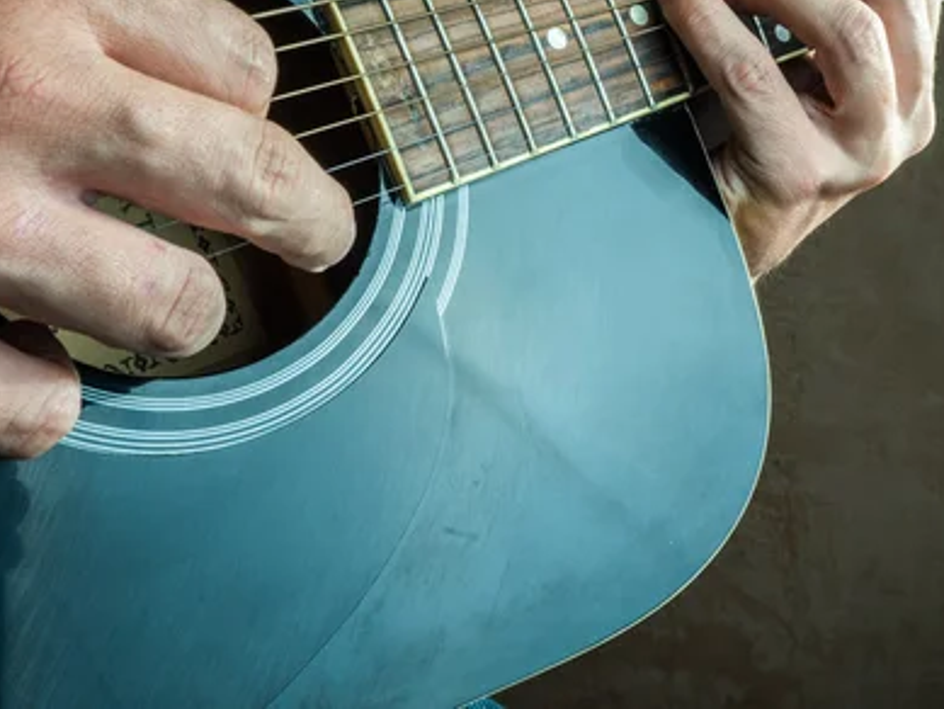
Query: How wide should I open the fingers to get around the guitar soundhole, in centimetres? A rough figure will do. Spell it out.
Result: Eleven centimetres
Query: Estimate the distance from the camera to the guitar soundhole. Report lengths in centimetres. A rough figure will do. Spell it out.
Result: Fifty-five centimetres
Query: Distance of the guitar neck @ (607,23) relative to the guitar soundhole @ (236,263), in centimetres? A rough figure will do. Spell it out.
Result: Thirteen centimetres
